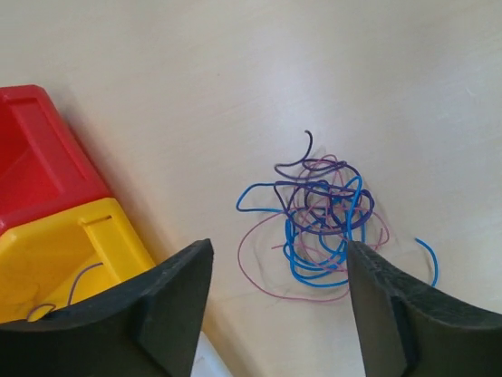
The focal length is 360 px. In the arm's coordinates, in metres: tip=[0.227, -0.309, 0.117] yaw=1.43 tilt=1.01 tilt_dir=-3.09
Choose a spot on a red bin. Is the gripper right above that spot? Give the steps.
Red bin: at (37, 128)
Going straight down, the gripper lands at: (327, 243)
Gap right in the image ~ -0.213 m
Gap up in the image ~ 0.089 m
Image right, in the arm's axes = (cos(yaw), sin(yaw)) = (cos(1.43), sin(1.43)) = (0.140, 0.990)
Image up, in the arm's axes = (-sin(yaw), cos(yaw)) = (-0.990, 0.140)
Move = gap right * image right + gap up * image up = -0.213 * (0.140, 0.990) + 0.089 * (-0.990, 0.140) = (-0.118, -0.198) m
New position = tip + move = (0.227, -0.309) + (-0.118, -0.198) = (0.109, -0.507) m
Distance to move = sqrt((-0.118)**2 + (-0.198)**2) = 0.230 m
Lined up (within 0.02 m)? 0.230 >= 0.02, so no
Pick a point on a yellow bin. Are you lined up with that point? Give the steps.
Yellow bin: at (77, 246)
Going straight down, the gripper lands at: (327, 243)
Gap right in the image ~ -0.188 m
Gap up in the image ~ -0.001 m
Image right, in the arm's axes = (cos(yaw), sin(yaw)) = (cos(1.43), sin(1.43)) = (0.140, 0.990)
Image up, in the arm's axes = (-sin(yaw), cos(yaw)) = (-0.990, 0.140)
Move = gap right * image right + gap up * image up = -0.188 * (0.140, 0.990) + (-0.001) * (-0.990, 0.140) = (-0.025, -0.186) m
New position = tip + move = (0.227, -0.309) + (-0.025, -0.186) = (0.202, -0.495) m
Distance to move = sqrt((-0.025)**2 + (-0.186)**2) = 0.188 m
Lined up (within 0.02 m)? 0.188 >= 0.02, so no
